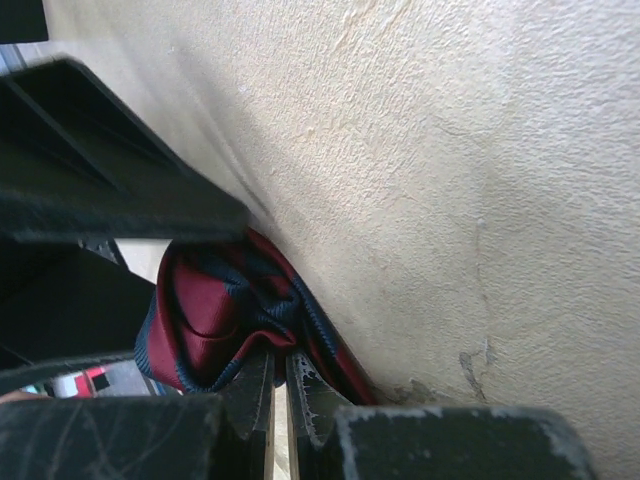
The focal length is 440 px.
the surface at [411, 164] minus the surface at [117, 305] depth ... -7.8 cm
